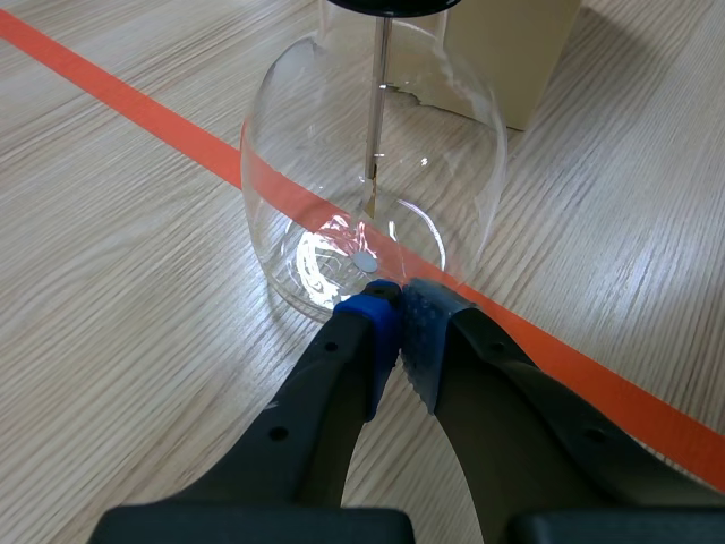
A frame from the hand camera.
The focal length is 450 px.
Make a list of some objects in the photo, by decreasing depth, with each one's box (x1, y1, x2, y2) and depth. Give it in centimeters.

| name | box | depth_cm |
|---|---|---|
| beige cardboard box | [389, 0, 580, 129] | 22.2 |
| orange tape strip | [0, 10, 725, 491] | 16.2 |

